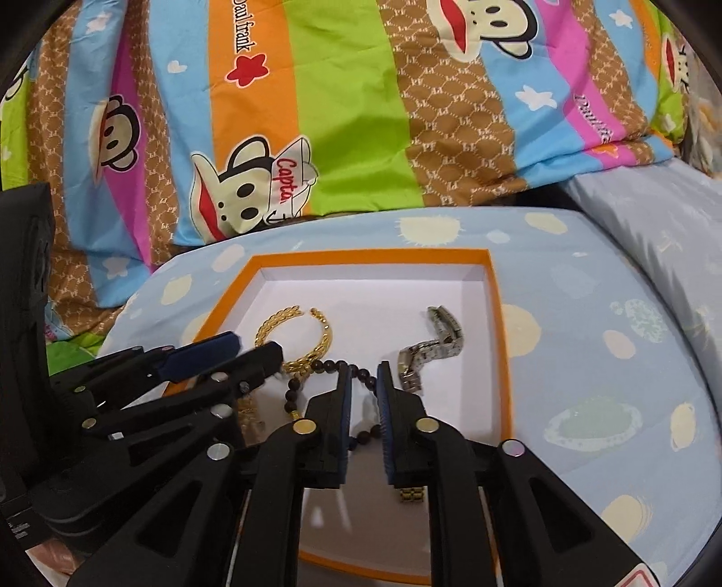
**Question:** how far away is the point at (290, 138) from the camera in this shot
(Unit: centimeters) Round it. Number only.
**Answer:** 33

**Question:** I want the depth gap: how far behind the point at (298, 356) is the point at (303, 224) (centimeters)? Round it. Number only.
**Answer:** 14

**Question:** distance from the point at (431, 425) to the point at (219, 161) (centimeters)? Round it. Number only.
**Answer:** 42

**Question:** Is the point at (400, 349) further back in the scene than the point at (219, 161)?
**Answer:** No

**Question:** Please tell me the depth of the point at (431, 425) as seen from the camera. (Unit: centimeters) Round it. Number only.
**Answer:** 7

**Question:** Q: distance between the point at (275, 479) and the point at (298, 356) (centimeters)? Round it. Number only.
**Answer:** 14

